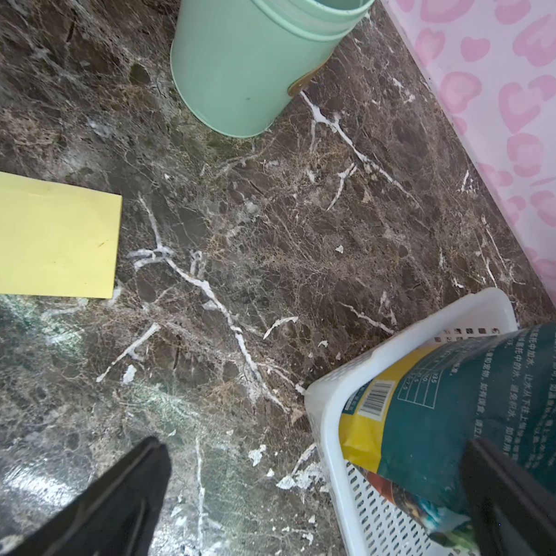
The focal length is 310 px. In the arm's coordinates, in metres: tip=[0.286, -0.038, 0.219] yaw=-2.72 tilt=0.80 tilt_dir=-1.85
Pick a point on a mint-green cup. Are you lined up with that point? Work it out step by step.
Mint-green cup: at (249, 49)
Going straight down, the gripper lands at: (183, 365)
Error right in the image ~ 0.012 m
Error up in the image ~ 0.200 m
Image right, in the arm's axes = (cos(yaw), sin(yaw)) = (cos(-2.72), sin(-2.72)) = (-0.912, -0.409)
Image up, in the arm's axes = (-sin(yaw), cos(yaw)) = (0.409, -0.912)
Move = error right * image right + error up * image up = 0.012 * (-0.912, -0.409) + 0.200 * (0.409, -0.912) = (0.071, -0.187) m
Target = tip + move = (0.286, -0.038) + (0.071, -0.187) = (0.357, -0.225) m
Distance to move = sqrt(0.071**2 + (-0.187)**2) = 0.200 m
Lined up (within 0.02 m)? 0.200 >= 0.02, so no
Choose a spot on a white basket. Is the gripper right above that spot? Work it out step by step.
White basket: at (378, 529)
Going straight down, the gripper lands at: (183, 365)
Error right in the image ~ 0.216 m
Error up in the image ~ -0.191 m
Image right, in the arm's axes = (cos(yaw), sin(yaw)) = (cos(-2.72), sin(-2.72)) = (-0.912, -0.409)
Image up, in the arm's axes = (-sin(yaw), cos(yaw)) = (0.409, -0.912)
Move = error right * image right + error up * image up = 0.216 * (-0.912, -0.409) + (-0.191) * (0.409, -0.912) = (-0.275, 0.086) m
Target = tip + move = (0.286, -0.038) + (-0.275, 0.086) = (0.011, 0.048) m
Distance to move = sqrt((-0.275)**2 + 0.086**2) = 0.288 m
Lined up (within 0.02 m)? 0.288 >= 0.02, so no
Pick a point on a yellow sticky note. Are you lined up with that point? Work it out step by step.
Yellow sticky note: at (48, 226)
Going straight down, the gripper lands at: (183, 365)
Error right in the image ~ -0.094 m
Error up in the image ~ 0.098 m
Image right, in the arm's axes = (cos(yaw), sin(yaw)) = (cos(-2.72), sin(-2.72)) = (-0.912, -0.409)
Image up, in the arm's axes = (-sin(yaw), cos(yaw)) = (0.409, -0.912)
Move = error right * image right + error up * image up = -0.094 * (-0.912, -0.409) + 0.098 * (0.409, -0.912) = (0.126, -0.051) m
Target = tip + move = (0.286, -0.038) + (0.126, -0.051) = (0.412, -0.089) m
Distance to move = sqrt(0.126**2 + (-0.051)**2) = 0.136 m
Lined up (within 0.02 m)? 0.136 >= 0.02, so no
